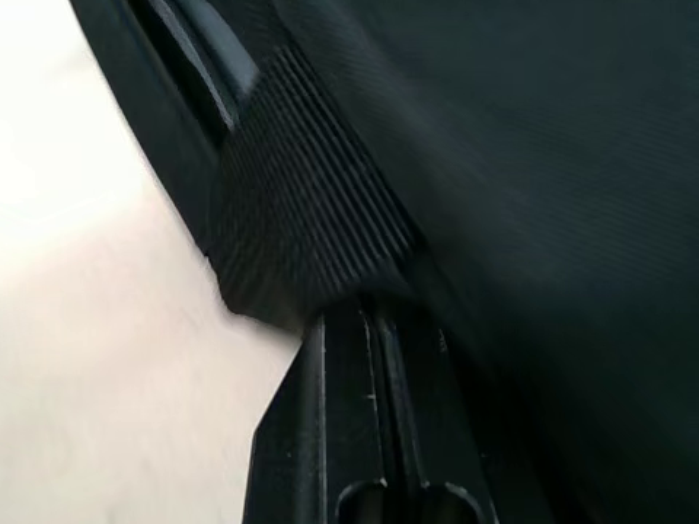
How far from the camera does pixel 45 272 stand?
14.1 centimetres

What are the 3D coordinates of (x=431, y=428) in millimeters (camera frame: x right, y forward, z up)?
(9, 64, -18)

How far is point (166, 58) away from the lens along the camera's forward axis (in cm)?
12.5

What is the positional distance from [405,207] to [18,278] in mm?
110

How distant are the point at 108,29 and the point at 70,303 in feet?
0.230

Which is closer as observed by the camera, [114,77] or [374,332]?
[374,332]

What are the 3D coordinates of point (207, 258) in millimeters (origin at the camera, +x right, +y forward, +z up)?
(-31, 123, 1)

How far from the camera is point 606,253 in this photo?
0.072 meters

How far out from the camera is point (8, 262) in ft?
0.476

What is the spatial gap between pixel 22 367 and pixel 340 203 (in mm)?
94

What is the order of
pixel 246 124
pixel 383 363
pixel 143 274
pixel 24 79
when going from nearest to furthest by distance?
pixel 383 363
pixel 246 124
pixel 143 274
pixel 24 79

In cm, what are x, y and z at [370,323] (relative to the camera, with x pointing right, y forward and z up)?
(0.3, 7.6, -0.8)

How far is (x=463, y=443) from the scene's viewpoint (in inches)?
2.47

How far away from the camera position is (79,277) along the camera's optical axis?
0.450 feet

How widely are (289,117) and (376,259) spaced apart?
31 millimetres

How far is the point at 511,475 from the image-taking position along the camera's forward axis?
0.061 m

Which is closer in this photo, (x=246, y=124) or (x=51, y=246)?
(x=246, y=124)

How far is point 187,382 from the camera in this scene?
120mm

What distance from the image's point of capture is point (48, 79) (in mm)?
163

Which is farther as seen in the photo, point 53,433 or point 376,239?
point 53,433

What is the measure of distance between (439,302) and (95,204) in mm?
101

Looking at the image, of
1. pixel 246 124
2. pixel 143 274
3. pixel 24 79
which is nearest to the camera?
pixel 246 124

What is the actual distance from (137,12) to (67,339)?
80mm
